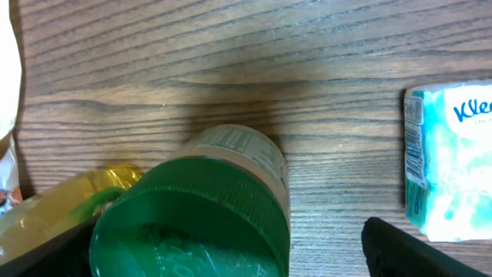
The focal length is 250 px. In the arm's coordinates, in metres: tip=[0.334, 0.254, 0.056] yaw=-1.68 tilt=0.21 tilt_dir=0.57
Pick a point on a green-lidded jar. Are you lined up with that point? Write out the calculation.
Green-lidded jar: pixel (195, 223)
Where the gripper would land: (243, 229)
Gap right in the image ≈ -0.011 m
Gap up in the image ≈ 0.016 m
Image right, in the arm's axes = (cos(yaw), sin(yaw)) = (cos(-1.68), sin(-1.68)) = (-0.109, -0.994)
Image up, in the arm's axes = (-sin(yaw), cos(yaw)) = (0.994, -0.109)
Move = gap right × image right + gap up × image up = -0.011 × (-0.109, -0.994) + 0.016 × (0.994, -0.109) = (0.017, 0.009) m
Goal = tip + move = (0.334, 0.254) + (0.017, 0.009) = (0.351, 0.263) m
Distance to move = √(0.017² + 0.009²) = 0.019 m
Lined up (within 0.02 m)? 0.019 < 0.02, so yes
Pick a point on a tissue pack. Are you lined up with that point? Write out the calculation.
Tissue pack: pixel (448, 108)
Where the gripper would land: (243, 229)
Gap right in the image ≈ 0.085 m
Gap up in the image ≈ 0.043 m
Image right, in the arm's axes = (cos(yaw), sin(yaw)) = (cos(-1.68), sin(-1.68)) = (-0.109, -0.994)
Image up, in the arm's axes = (-sin(yaw), cos(yaw)) = (0.994, -0.109)
Move = gap right × image right + gap up × image up = 0.085 × (-0.109, -0.994) + 0.043 × (0.994, -0.109) = (0.033, -0.089) m
Goal = tip + move = (0.334, 0.254) + (0.033, -0.089) = (0.367, 0.165) m
Distance to move = √(0.033² + (-0.089)²) = 0.095 m
Lined up (within 0.02 m)? 0.095 ≥ 0.02, so no
